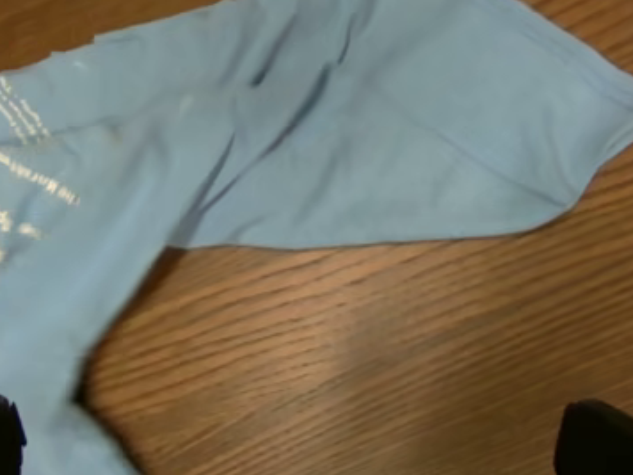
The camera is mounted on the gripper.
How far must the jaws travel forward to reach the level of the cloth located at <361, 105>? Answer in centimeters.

25.1 cm

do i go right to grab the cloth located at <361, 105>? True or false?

true

